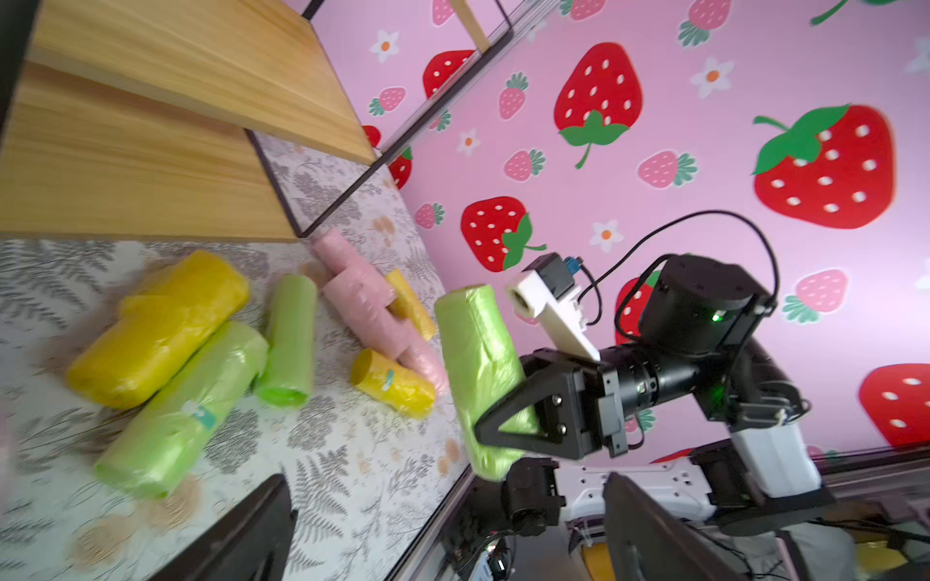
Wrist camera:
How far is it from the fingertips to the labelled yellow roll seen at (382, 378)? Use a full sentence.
Right now, the labelled yellow roll seen at (382, 378) is 14.1 inches from the gripper tips.

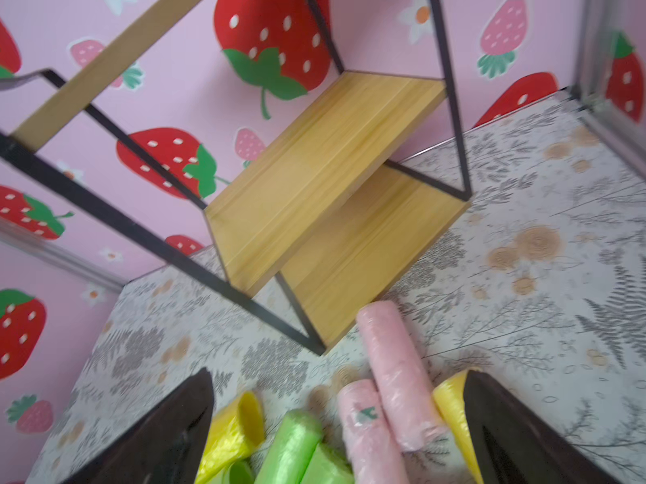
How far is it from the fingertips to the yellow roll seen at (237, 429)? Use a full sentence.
Right now, the yellow roll seen at (237, 429) is 12.7 inches from the gripper tips.

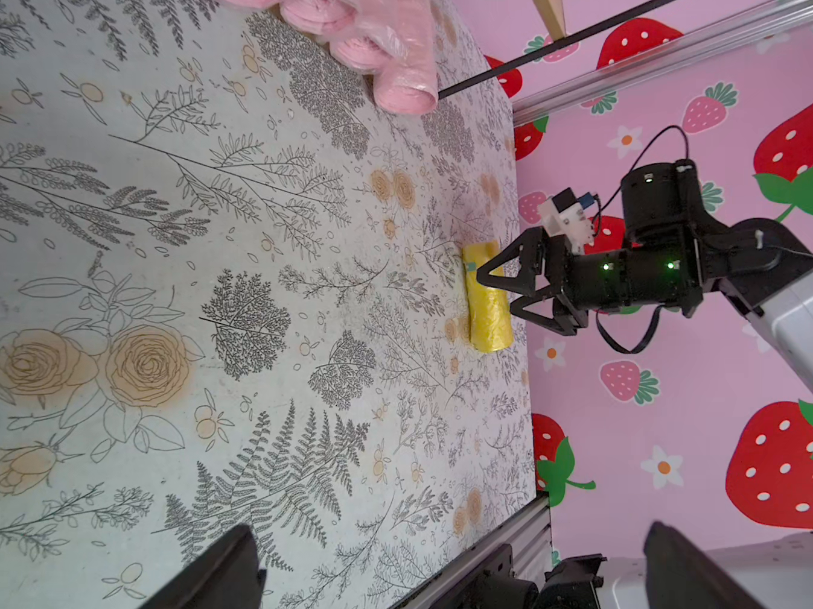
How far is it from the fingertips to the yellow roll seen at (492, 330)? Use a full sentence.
Right now, the yellow roll seen at (492, 330) is 16.8 inches from the gripper tips.

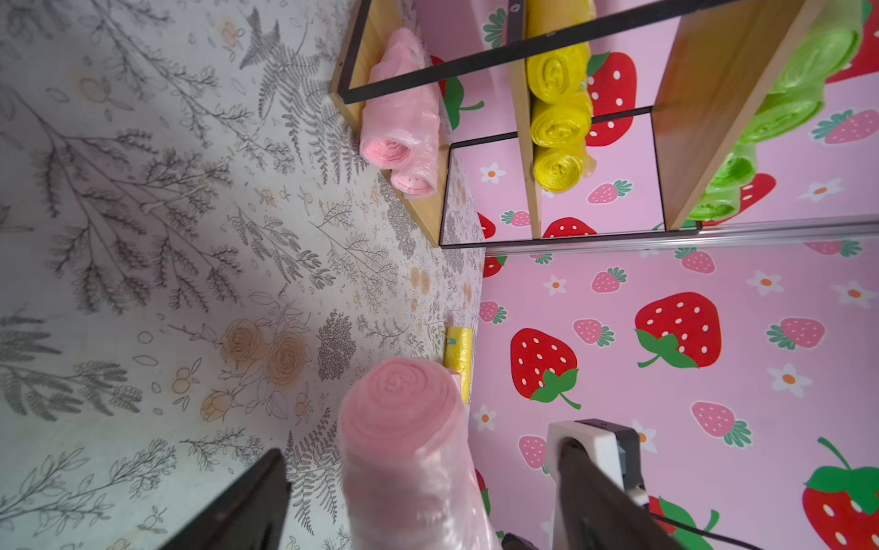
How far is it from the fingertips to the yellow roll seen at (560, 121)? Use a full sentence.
Right now, the yellow roll seen at (560, 121) is 11.4 inches from the gripper tips.

